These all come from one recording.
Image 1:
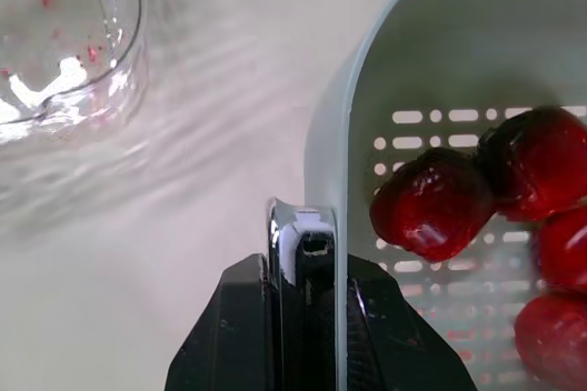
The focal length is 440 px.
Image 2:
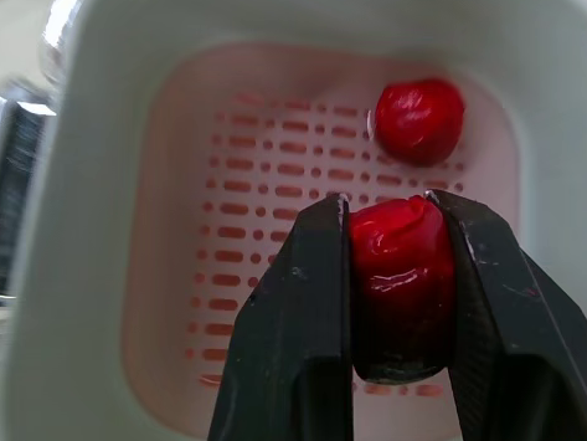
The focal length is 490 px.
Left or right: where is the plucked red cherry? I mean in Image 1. right
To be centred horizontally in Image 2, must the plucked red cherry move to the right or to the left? left
